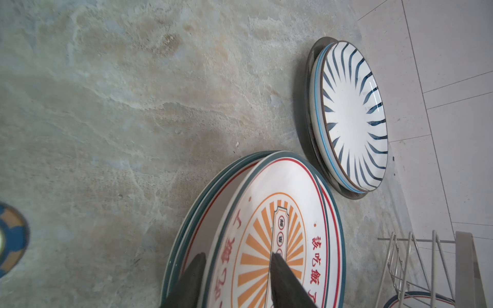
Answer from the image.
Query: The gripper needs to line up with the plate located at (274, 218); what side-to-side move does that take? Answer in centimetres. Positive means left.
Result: -3.1
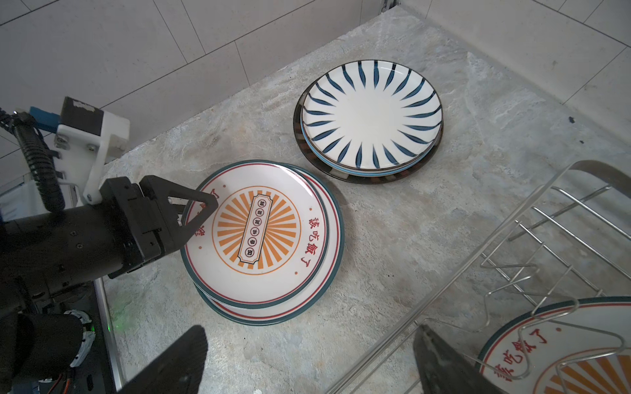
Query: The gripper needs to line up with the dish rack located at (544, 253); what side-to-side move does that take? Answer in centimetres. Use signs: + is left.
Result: -29.2
